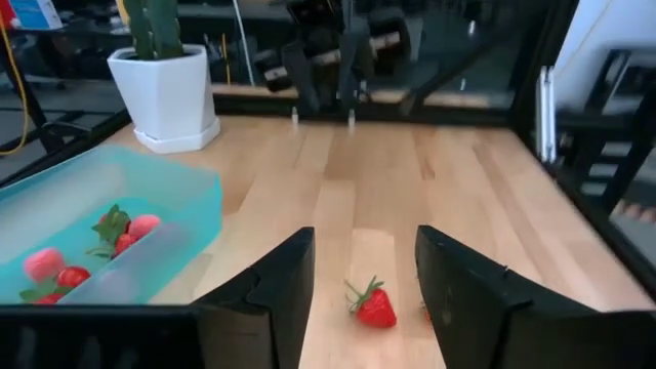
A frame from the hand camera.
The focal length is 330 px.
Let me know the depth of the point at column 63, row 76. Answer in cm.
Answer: 322.7cm
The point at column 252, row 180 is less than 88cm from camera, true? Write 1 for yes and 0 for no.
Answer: 1
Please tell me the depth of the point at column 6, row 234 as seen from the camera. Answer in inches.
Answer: 13.6in
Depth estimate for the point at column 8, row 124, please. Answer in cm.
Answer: 255.2cm
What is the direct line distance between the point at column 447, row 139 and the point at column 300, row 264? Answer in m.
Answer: 0.567m
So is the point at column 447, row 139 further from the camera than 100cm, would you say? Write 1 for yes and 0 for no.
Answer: 0
